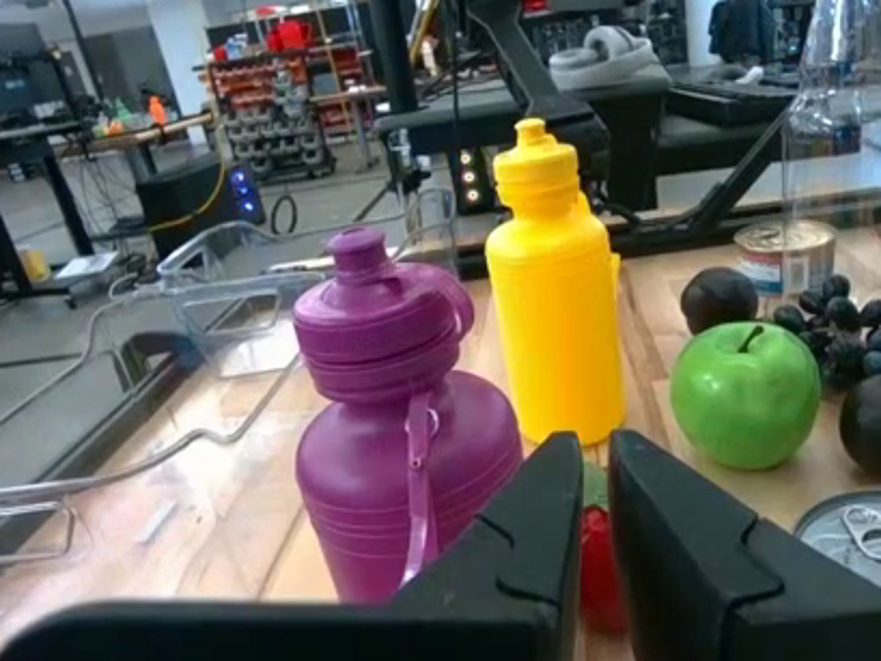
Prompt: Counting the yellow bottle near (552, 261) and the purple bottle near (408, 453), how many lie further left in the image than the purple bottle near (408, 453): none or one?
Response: none

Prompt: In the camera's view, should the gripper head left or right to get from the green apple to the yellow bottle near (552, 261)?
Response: left

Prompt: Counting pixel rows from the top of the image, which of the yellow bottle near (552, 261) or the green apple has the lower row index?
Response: the yellow bottle

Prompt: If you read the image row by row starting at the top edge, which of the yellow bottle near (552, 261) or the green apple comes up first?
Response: the yellow bottle

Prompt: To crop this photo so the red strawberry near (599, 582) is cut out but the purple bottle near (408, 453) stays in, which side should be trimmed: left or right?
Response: right

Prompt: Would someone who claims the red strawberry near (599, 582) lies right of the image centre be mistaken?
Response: no

